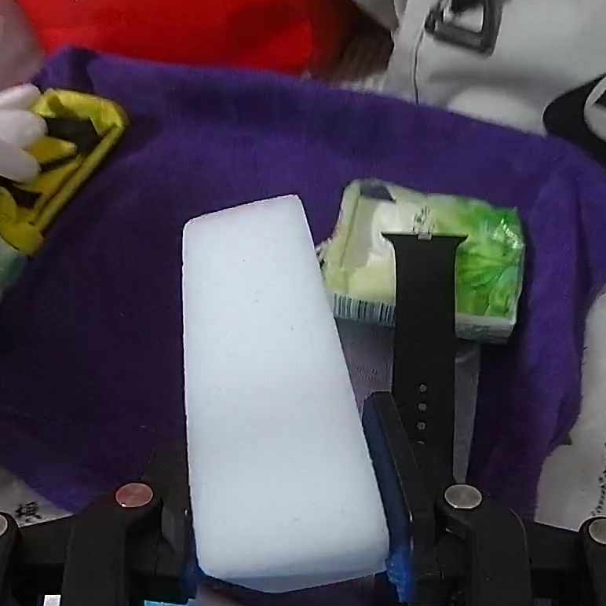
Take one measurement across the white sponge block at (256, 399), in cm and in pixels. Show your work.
True size ≈ 2.9 cm
Edges: (187, 414), (349, 381)
Size in the image = √((349 − 187)² + (414 − 381)²) = 165 px
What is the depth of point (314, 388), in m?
0.08
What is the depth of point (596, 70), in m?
0.15
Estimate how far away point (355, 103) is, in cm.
22.0
